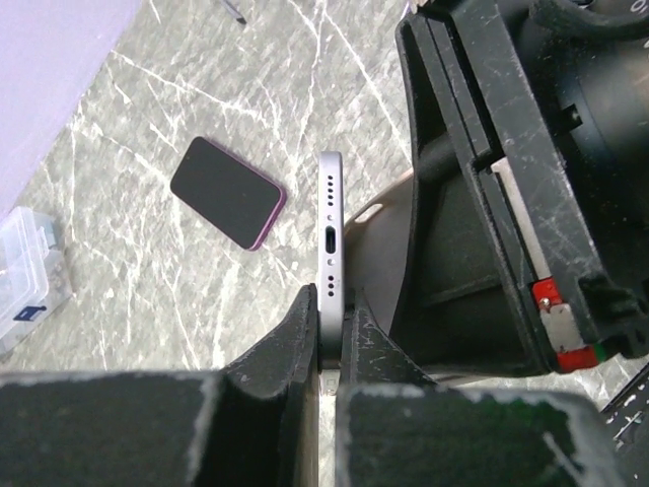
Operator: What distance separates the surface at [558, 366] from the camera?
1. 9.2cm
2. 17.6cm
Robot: 1
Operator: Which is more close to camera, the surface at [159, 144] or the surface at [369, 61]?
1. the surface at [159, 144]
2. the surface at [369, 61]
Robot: 2
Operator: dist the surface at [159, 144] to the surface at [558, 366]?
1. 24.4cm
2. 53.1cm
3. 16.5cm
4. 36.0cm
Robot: 2
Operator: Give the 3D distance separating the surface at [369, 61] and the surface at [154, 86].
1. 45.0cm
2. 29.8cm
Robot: 2
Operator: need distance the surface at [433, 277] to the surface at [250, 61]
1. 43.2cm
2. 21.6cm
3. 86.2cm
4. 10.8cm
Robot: 1
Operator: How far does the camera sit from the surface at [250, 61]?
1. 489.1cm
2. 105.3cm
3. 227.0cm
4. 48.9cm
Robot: 4
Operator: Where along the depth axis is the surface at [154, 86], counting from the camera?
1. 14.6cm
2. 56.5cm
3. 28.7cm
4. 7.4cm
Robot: 2
